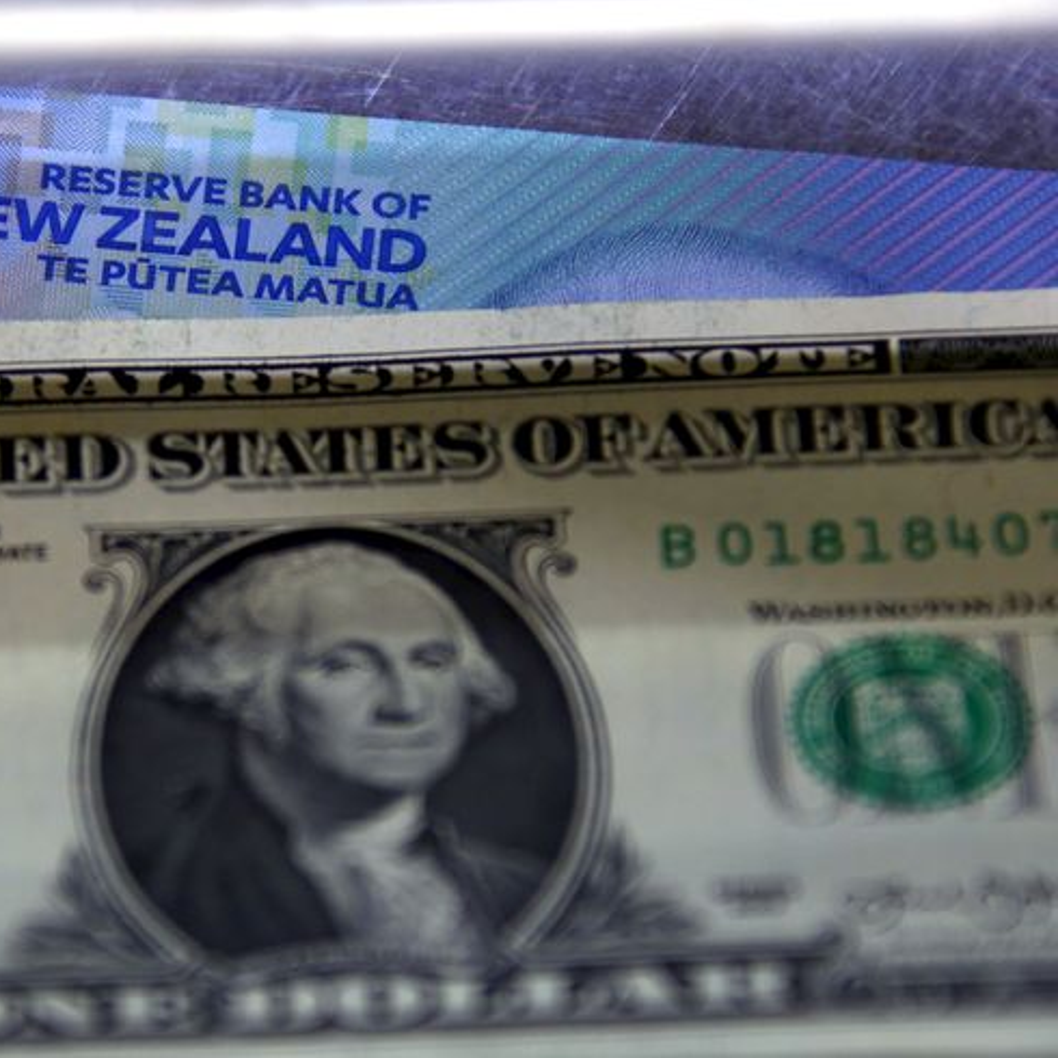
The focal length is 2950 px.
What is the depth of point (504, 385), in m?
0.227
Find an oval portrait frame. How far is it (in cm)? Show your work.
Pixel: (378, 534)
Edges: (85, 694), (590, 685)
Size in pixels = √((590 − 85)² + (694 − 685)²) = 505 px
Real size ≈ 3.8 cm
Distance from the camera = focal length × real size ÷ size in pixels = 2950 × 3.8 ÷ 505 = 22.2 cm
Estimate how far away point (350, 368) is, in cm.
22.6
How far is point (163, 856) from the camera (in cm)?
22.0
